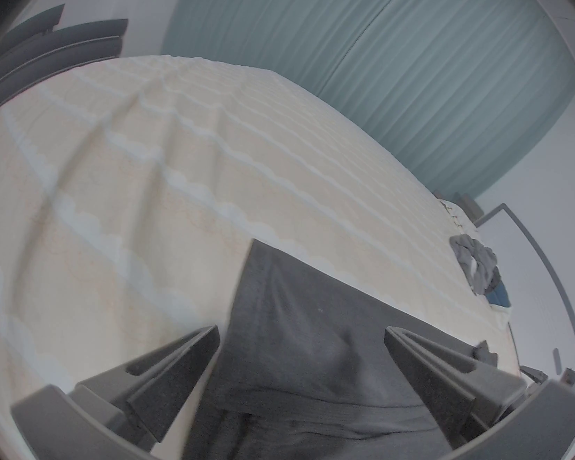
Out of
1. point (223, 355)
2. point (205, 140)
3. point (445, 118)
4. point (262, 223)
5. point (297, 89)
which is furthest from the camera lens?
point (445, 118)

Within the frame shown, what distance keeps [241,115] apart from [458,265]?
68.0 centimetres

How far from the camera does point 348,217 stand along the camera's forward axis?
219mm

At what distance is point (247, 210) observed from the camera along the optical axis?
14.7cm

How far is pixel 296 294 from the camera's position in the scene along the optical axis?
121 mm

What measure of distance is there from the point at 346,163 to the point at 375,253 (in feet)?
0.700

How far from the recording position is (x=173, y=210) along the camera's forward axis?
4.49 inches

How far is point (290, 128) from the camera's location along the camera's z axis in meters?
0.311

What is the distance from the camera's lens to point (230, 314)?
0.094 m

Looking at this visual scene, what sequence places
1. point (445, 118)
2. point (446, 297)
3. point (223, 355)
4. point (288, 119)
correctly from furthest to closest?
1. point (445, 118)
2. point (288, 119)
3. point (446, 297)
4. point (223, 355)

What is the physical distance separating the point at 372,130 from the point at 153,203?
5.180 feet

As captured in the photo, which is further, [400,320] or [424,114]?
[424,114]

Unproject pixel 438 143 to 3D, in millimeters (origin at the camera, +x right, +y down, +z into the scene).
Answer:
(1246, -764, 1145)

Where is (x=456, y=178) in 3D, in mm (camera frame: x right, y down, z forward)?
(1578, -525, 1263)

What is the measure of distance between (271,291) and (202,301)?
1.69 inches

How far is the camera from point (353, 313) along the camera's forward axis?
0.132 meters

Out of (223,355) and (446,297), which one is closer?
(223,355)

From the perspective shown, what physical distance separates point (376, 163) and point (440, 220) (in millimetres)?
429

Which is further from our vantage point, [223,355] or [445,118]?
[445,118]

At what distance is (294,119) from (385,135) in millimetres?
1285

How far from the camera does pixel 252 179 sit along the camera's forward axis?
17.3 centimetres

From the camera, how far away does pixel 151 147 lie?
0.133 metres

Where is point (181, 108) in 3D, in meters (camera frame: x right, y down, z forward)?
(-0.138, -0.157, 0.191)
